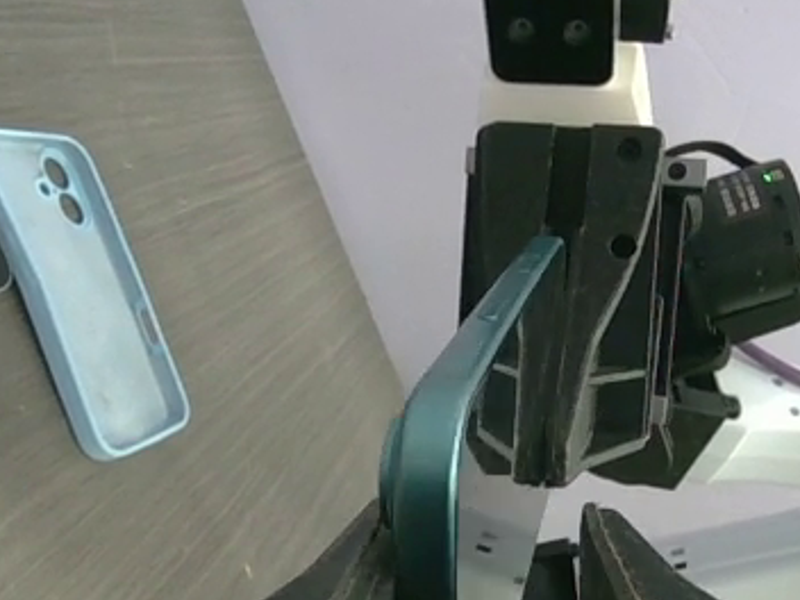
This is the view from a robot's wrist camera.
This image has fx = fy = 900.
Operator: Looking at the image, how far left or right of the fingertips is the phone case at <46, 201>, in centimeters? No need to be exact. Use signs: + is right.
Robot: -21
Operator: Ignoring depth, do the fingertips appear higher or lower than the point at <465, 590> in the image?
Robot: higher
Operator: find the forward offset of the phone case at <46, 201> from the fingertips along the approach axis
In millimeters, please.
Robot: 255
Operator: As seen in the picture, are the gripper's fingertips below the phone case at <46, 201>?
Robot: yes
